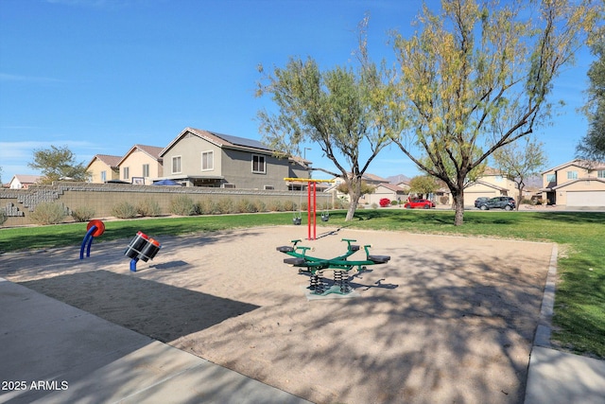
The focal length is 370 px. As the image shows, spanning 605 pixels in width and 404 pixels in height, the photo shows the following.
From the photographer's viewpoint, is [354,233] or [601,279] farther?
[354,233]

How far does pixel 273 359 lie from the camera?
3.63 meters

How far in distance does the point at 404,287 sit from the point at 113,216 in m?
25.4

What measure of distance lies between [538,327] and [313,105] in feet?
62.2

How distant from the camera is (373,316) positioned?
4945 mm

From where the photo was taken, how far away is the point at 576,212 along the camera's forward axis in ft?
111

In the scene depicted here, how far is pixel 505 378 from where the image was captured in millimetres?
3244

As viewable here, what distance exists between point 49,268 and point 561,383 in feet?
31.0

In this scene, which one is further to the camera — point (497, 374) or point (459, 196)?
point (459, 196)

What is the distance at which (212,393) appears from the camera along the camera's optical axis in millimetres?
2920

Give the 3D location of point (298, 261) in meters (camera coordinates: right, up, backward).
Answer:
(-0.07, -0.92, -5.63)

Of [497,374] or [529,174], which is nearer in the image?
[497,374]

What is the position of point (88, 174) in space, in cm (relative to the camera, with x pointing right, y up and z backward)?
(-3271, 419, -5597)

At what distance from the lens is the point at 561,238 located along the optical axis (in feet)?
44.8

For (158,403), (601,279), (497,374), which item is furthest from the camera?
(601,279)

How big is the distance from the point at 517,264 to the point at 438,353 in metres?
6.29

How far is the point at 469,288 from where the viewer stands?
6.52m

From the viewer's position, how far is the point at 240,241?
523 inches

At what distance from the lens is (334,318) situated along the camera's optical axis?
4.87 m

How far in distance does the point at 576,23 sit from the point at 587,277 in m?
14.0

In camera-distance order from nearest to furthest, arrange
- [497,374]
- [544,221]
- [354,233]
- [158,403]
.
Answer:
[158,403] < [497,374] < [354,233] < [544,221]

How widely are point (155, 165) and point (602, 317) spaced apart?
47252mm

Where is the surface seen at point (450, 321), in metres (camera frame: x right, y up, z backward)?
(1.92, -1.55, -4.77)
